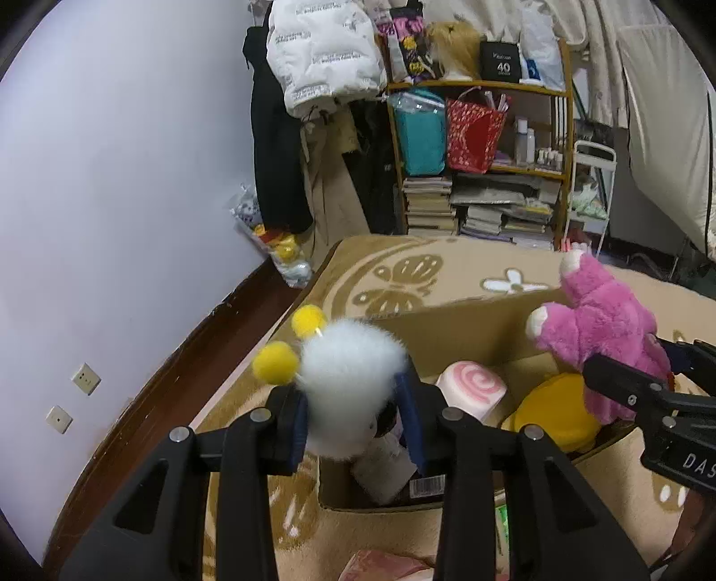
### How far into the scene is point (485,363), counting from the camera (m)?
Close to 0.268 metres.

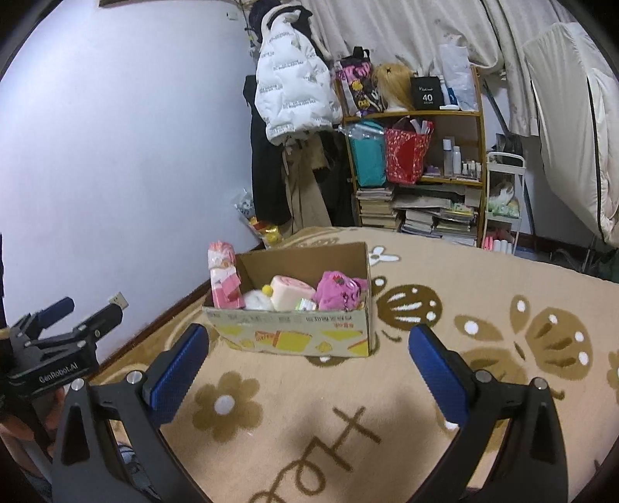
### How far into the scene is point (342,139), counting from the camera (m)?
Close to 1.248 metres.

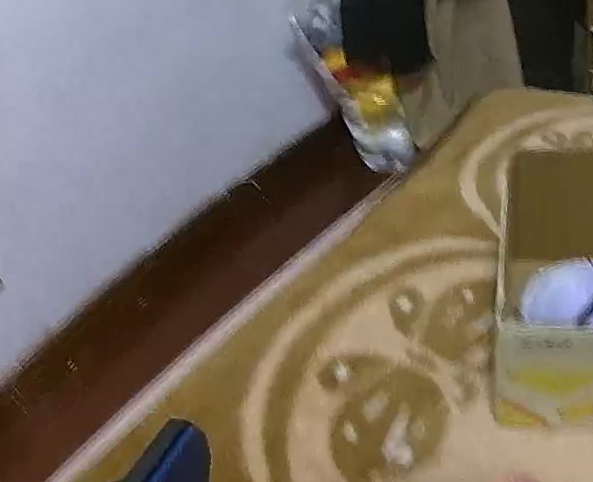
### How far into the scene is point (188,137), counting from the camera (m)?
Close to 1.159 metres.

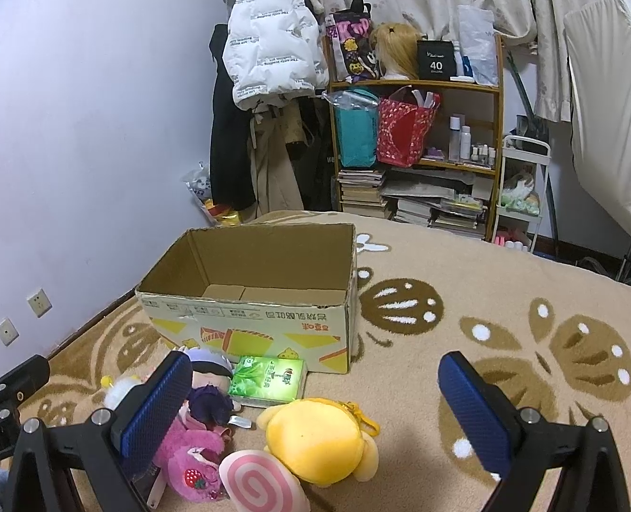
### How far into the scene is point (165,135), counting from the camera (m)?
Close to 1.100 metres.

